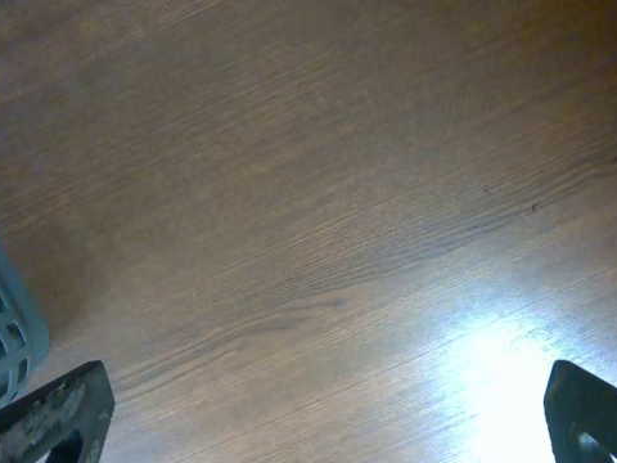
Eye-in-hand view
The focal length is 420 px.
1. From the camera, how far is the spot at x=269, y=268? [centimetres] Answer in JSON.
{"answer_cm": 36.7}
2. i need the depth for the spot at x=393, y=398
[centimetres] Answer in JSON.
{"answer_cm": 37.7}
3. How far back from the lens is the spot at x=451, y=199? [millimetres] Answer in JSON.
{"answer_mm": 360}
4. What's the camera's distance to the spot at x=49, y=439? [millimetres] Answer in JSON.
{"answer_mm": 76}
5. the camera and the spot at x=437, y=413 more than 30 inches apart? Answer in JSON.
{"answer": false}
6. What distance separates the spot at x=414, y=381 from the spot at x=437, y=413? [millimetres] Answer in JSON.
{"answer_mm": 39}
